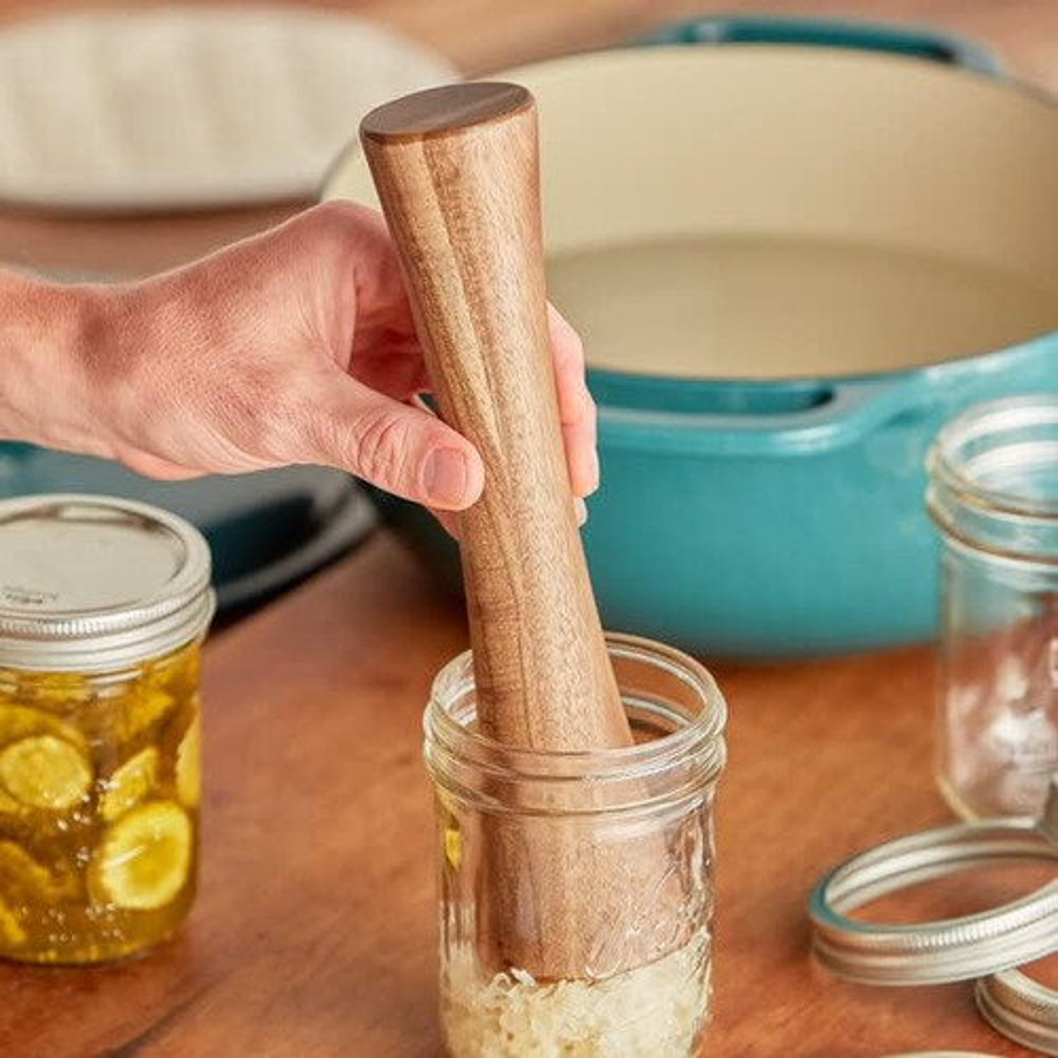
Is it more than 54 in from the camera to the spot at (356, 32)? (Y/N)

Y.

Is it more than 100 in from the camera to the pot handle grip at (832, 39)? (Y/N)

N.

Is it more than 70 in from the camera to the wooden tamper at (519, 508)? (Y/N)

N.

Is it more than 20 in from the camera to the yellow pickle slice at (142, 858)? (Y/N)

Y.

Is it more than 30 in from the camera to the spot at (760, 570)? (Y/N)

Y.

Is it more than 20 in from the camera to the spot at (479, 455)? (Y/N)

Y.

